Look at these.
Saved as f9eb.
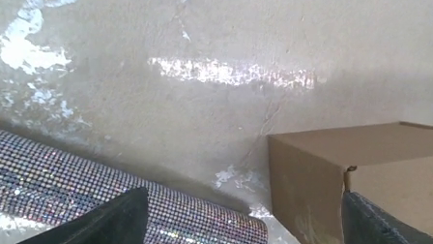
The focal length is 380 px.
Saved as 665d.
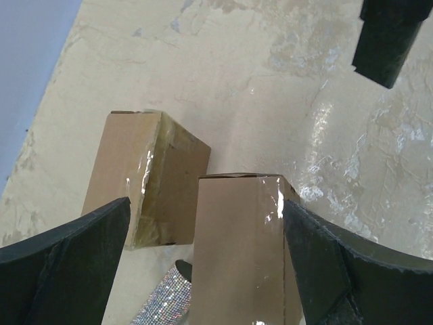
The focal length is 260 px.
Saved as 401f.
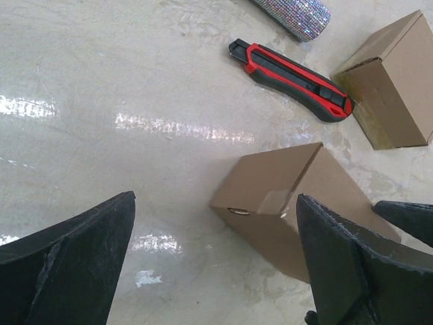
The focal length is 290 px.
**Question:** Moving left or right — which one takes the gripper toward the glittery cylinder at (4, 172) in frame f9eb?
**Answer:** left

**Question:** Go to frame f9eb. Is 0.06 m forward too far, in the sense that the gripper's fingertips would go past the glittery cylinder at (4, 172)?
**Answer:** yes

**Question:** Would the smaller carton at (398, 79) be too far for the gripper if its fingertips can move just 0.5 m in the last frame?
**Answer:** no

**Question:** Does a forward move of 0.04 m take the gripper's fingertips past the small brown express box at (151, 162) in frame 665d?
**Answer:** no

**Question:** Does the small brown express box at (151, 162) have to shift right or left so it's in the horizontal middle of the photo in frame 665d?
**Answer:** right

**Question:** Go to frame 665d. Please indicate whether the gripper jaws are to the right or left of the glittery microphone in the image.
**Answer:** right

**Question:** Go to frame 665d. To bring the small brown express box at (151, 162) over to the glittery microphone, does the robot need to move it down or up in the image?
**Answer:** down

